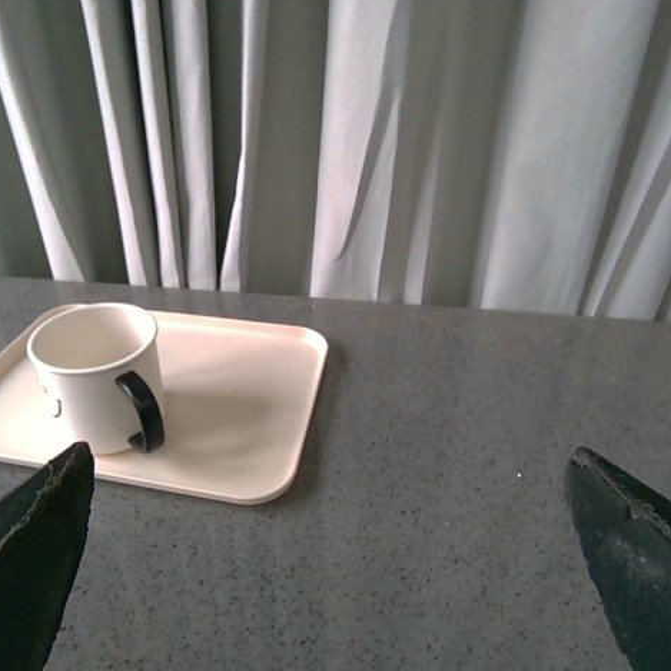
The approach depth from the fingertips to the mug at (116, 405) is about 24.6 centimeters.
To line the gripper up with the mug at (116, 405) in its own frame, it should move 12.7 centimeters left and 17.5 centimeters down.
